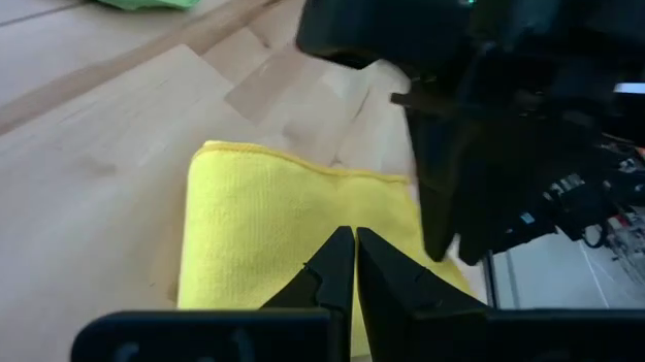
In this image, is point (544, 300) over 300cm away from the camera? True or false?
False
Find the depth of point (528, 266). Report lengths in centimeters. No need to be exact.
Close to 241cm.
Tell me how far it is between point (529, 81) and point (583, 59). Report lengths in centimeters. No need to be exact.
2cm or so.
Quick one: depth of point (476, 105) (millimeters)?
Around 112mm.
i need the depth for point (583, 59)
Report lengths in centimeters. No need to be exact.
It's roughly 11cm from the lens.
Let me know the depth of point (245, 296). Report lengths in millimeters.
Maybe 140mm.
